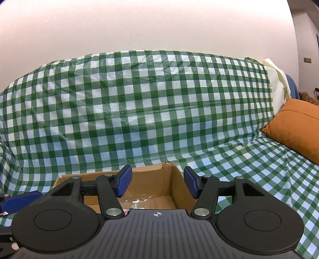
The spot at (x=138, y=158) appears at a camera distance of 0.550 m.
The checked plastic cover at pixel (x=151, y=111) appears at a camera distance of 0.547 m.
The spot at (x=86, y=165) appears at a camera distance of 0.498 m.
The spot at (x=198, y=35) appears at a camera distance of 0.662 m.
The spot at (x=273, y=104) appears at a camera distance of 0.724 m.
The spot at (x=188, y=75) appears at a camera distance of 0.567 m.
